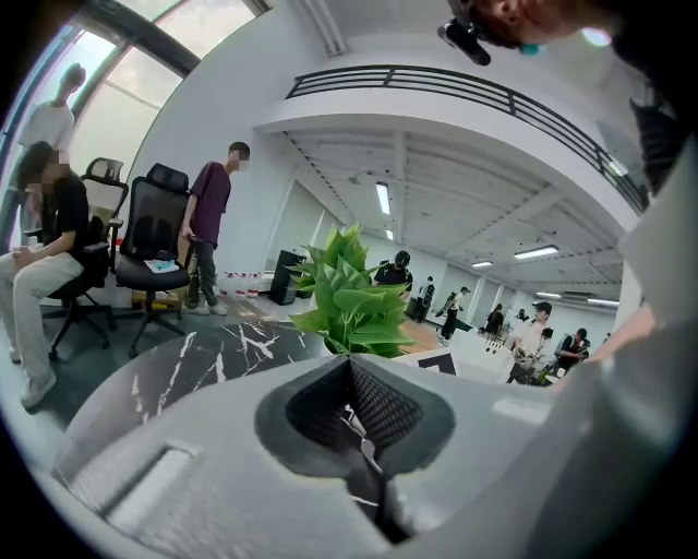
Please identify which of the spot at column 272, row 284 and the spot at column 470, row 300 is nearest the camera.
the spot at column 272, row 284
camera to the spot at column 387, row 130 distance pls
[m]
1.57 metres
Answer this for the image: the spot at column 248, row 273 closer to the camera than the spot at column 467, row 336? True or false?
true
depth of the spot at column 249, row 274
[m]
2.64 metres
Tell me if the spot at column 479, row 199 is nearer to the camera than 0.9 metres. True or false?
false
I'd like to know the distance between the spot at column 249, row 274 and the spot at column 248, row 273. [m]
0.08 metres
